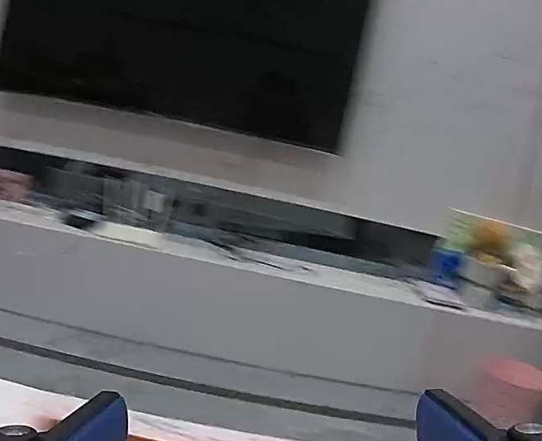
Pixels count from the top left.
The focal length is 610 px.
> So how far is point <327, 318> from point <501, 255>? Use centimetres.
67
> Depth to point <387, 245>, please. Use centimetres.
209
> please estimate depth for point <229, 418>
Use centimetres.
152
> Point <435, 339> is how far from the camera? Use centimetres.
188
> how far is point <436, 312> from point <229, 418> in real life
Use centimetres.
75
